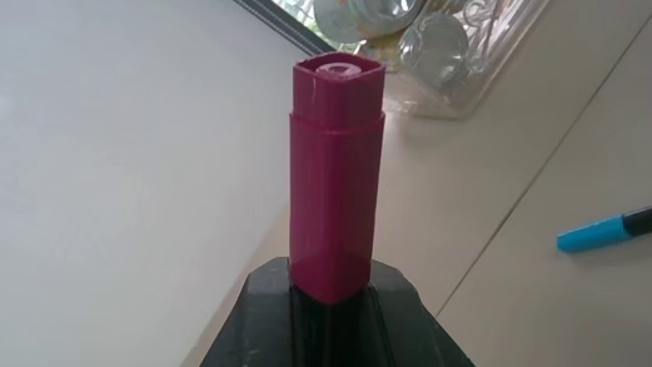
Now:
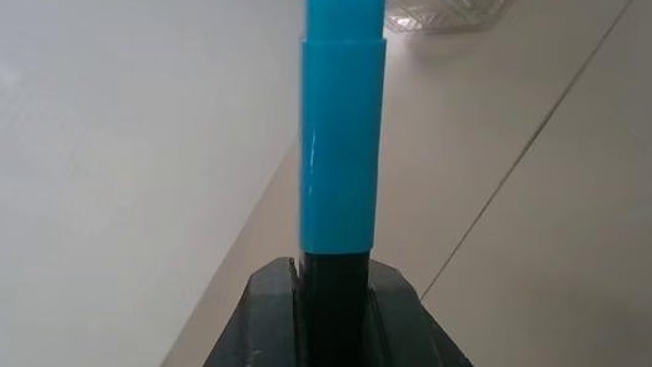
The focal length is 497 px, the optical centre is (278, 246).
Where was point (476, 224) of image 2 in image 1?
[452, 298]
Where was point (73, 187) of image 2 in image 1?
[79, 232]
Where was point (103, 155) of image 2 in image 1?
[109, 204]
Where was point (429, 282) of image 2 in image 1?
hidden
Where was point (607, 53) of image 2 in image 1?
[557, 163]
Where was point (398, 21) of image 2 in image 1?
[387, 104]
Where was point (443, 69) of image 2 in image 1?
[426, 153]
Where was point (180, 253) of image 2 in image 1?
[178, 298]
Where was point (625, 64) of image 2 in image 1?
[570, 176]
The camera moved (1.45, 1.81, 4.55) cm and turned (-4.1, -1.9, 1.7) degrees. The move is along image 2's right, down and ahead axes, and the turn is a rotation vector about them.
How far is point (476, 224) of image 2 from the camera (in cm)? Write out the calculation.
Same point in image 1: (452, 298)
Lens distortion: small
Corrected for the turn = (452, 298) rotated by (4.1, 1.9, -1.7) degrees = (471, 257)
Parallax in y = 257 − 224 = 33 px
Pixels from centre = 257 − 246 = 11 px
Depth = (focal length × move down − pixels from centre × move ahead) ÷ parallax = (497 × 1.81 − 11 × 4.55) ÷ 33 = (899.57 − 50.05) ÷ 33 = 849.52 ÷ 33 = 25.7 cm
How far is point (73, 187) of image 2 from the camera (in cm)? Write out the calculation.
Same point in image 1: (79, 232)
Lens distortion: small
Corrected for the turn = (79, 232) rotated by (4.1, 1.9, -1.7) degrees = (96, 202)
Parallax in x = 96 − 73 = 23 px
Pixels from centre = 96 − 278 = -182 px
Depth = (focal length × move right − pixels from centre × move ahead) ÷ parallax = (497 × 1.45 − (-182) × 4.55) ÷ 23 = (720.65 − (-828.1)) ÷ 23 = 1548.75 ÷ 23 = 67.3 cm
